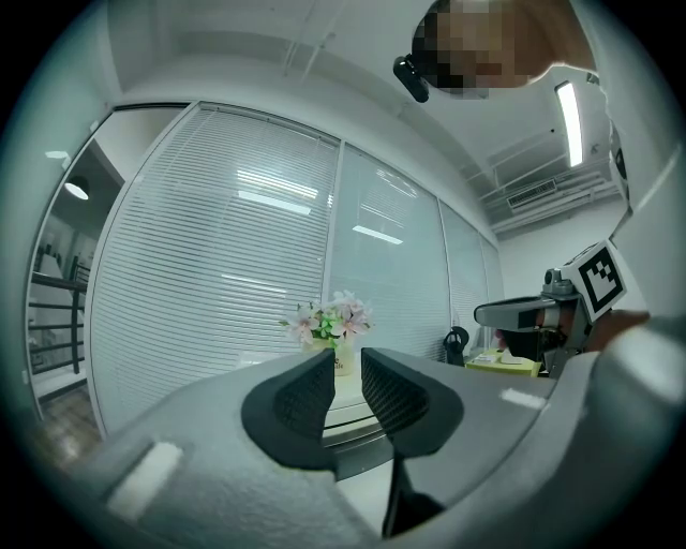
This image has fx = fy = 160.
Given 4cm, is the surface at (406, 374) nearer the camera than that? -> No.
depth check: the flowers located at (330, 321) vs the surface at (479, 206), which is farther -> surface at (479, 206)
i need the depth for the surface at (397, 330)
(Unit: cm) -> 89
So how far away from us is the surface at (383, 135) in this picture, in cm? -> 124
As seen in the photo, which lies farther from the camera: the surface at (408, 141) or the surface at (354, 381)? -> surface at (408, 141)
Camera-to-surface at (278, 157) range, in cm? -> 76
